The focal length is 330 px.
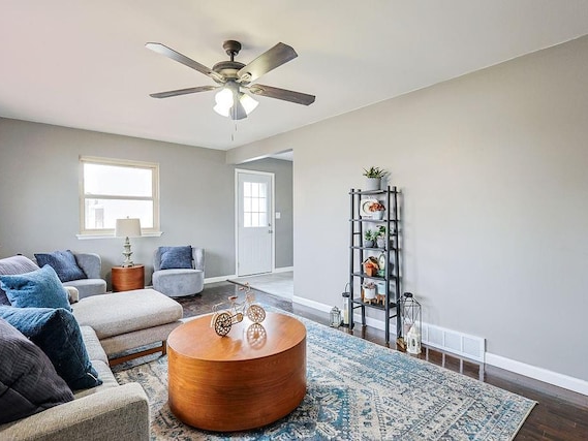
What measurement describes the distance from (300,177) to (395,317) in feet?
7.27

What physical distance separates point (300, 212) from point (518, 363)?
292 centimetres

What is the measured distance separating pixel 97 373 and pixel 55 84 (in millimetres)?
2823

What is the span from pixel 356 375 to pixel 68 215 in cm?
444

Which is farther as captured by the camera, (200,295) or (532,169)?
(200,295)

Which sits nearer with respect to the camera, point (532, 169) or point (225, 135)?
point (532, 169)

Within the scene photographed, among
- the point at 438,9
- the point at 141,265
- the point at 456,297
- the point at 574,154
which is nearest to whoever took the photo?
the point at 438,9

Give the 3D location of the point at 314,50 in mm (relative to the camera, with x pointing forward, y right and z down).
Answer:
(2504, 156, -1289)

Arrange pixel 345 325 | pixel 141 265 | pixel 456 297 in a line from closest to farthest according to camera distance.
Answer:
pixel 456 297 → pixel 345 325 → pixel 141 265

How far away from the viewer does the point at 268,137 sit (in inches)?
206

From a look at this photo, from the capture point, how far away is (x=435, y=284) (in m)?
3.18

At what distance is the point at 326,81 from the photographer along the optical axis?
307 cm

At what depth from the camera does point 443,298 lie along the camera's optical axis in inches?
123

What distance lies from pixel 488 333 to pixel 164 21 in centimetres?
342

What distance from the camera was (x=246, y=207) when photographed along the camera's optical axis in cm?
665

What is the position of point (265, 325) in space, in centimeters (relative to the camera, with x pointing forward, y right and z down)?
(239, -21, 76)

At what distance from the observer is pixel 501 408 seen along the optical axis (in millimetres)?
2109

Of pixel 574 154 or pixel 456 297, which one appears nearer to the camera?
pixel 574 154

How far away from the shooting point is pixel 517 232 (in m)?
2.65

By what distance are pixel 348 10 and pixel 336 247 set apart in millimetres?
2652

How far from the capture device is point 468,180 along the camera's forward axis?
293 centimetres

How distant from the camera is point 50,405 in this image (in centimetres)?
117

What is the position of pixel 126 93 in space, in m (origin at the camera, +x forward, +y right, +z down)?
(3.35, -1.69, -1.29)
